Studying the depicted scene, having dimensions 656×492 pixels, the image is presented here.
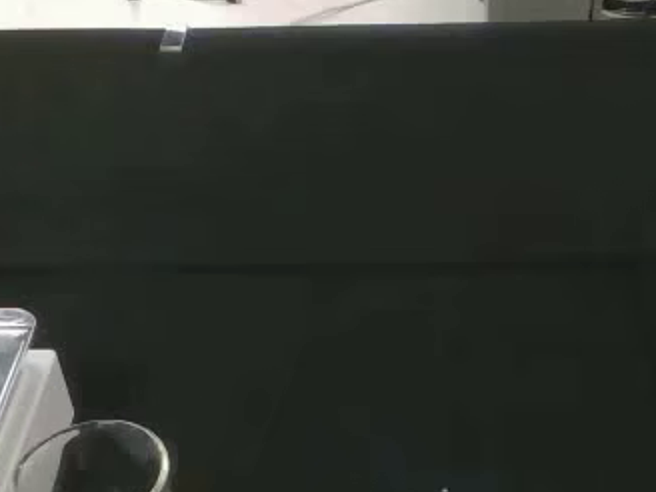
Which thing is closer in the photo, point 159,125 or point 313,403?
point 313,403

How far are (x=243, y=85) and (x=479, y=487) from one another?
17.61 inches

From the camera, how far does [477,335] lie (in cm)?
73.7

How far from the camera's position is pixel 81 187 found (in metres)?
0.881

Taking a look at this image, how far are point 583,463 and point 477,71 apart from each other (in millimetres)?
419

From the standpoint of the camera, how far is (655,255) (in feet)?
2.588

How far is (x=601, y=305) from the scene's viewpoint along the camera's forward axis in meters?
0.753

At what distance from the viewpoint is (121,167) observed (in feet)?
2.947

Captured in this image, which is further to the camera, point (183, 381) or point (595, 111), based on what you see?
point (595, 111)

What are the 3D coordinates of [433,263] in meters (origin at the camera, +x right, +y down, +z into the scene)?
(0.068, 0.011, 0.794)

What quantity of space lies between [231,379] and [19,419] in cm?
13.5

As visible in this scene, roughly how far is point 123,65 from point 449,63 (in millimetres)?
262

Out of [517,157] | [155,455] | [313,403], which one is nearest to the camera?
[155,455]

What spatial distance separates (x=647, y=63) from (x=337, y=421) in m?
0.459

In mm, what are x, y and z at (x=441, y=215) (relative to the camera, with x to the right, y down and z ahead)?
(77, -22, 834)

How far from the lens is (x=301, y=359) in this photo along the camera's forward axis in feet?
2.397

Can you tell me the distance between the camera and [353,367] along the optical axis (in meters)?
0.722

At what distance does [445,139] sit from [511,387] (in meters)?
0.264

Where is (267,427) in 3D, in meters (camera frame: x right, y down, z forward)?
(-0.034, 0.102, 0.688)

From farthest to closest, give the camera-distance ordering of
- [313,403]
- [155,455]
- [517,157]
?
1. [517,157]
2. [313,403]
3. [155,455]

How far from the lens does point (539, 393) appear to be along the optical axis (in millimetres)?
696

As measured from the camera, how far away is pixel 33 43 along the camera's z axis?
104.6 cm

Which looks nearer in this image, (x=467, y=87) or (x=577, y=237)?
(x=577, y=237)
